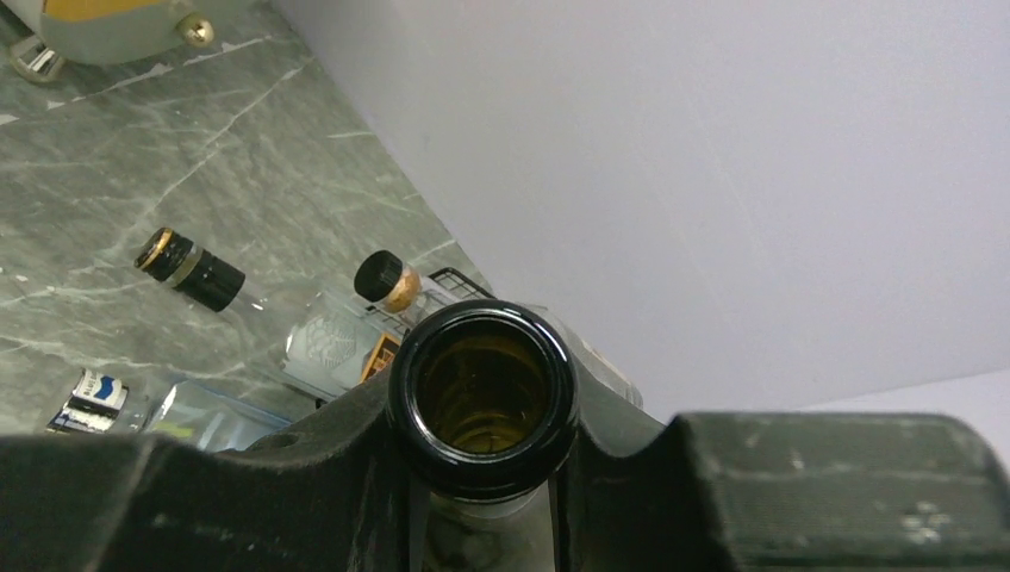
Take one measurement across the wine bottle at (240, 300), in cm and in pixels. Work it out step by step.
Real size ≈ 14.6 cm
Edges: (142, 250), (366, 366)
Size in the image = sqrt((366 - 142)^2 + (366 - 250)^2) = 252 px
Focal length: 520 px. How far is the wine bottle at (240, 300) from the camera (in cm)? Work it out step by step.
Depth = focal length * real size / size in the image = 520 * 14.6 / 252 = 30.1 cm
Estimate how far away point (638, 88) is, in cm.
47.1
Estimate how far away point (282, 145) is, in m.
0.461
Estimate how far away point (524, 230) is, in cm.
59.0
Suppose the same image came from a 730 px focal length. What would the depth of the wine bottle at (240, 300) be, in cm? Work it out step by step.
Depth = focal length * real size / size in the image = 730 * 14.6 / 252 = 42.3 cm
